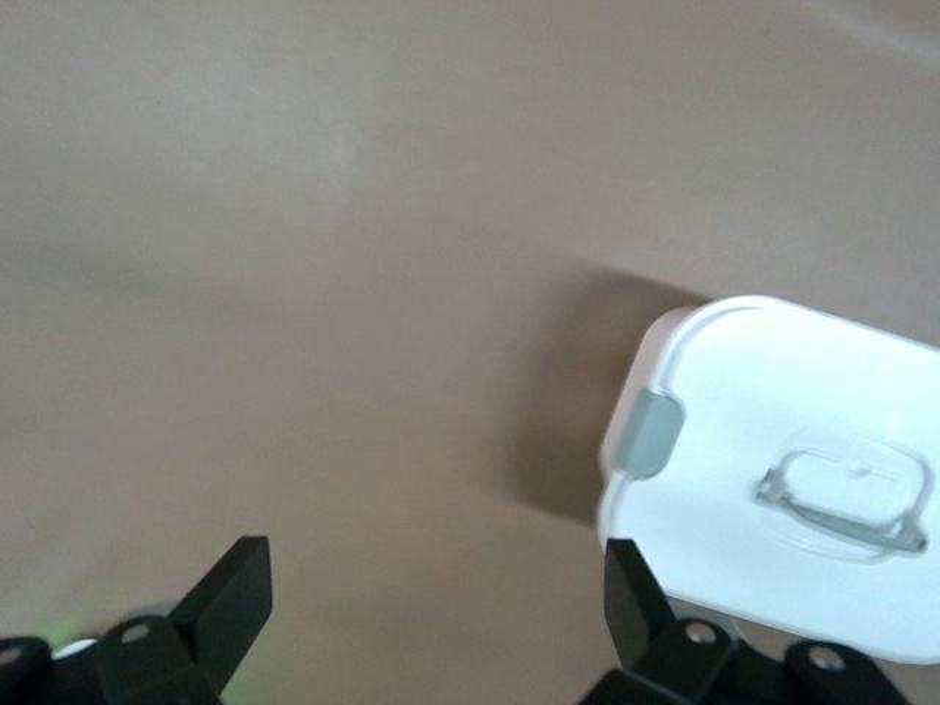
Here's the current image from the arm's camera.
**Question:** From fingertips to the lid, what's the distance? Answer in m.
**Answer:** 0.356 m.

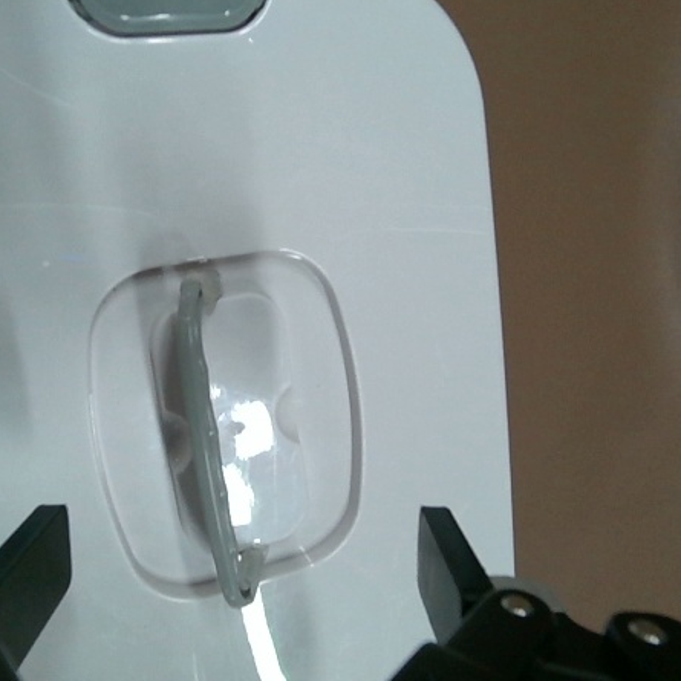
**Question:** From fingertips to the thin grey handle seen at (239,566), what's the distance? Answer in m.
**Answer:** 0.088 m.

